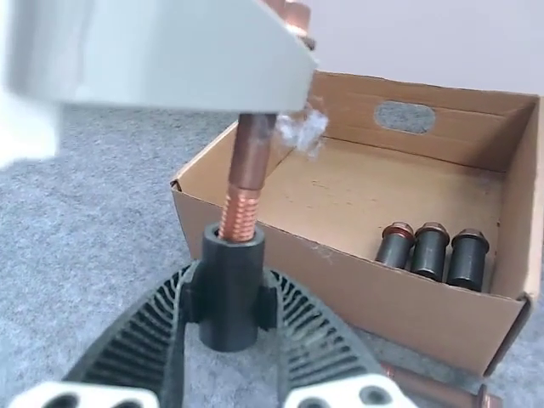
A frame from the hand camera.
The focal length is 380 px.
> So how far away from us is the surface at column 223, row 243 in this picture?
[a] 8.1 inches
[b] 30.9 inches
[c] 4.1 inches
[d] 15.8 inches
[c]
> Range to the surface at column 396, row 216?
[a] 11.8 inches
[b] 16.8 inches
[c] 5.8 inches
[d] 8.3 inches
[a]
> From where this photo was taken, how far away is the black sleeve at column 227, row 272?
[a] 4.2 inches
[b] 2.8 inches
[c] 6.2 inches
[d] 1.9 inches
[a]
> how far is it the black sleeve at column 227, row 272 to the surface at column 223, row 243
0.3 inches
> Distance of the surface at column 156, row 218 relative to the surface at column 412, row 219?
[a] 4.3 inches
[b] 8.2 inches
[b]
